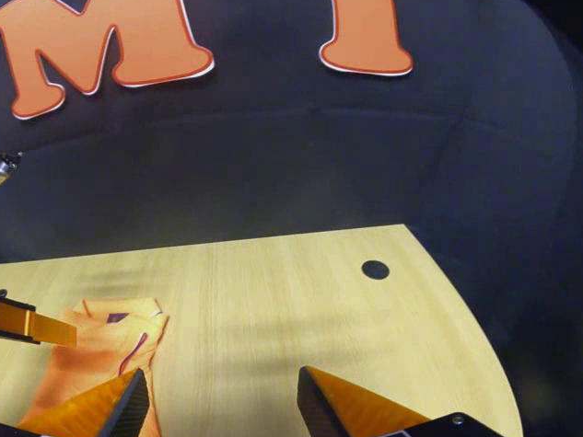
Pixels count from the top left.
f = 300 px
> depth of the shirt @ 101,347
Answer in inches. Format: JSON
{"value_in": 13.7}
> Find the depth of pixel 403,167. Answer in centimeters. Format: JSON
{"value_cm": 57.8}
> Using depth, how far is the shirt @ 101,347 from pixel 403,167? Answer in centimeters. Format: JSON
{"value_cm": 67.1}
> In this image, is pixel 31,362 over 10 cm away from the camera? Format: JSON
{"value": true}
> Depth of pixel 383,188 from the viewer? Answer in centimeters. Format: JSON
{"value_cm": 60.8}
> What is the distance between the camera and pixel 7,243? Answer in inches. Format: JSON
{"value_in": 20.6}
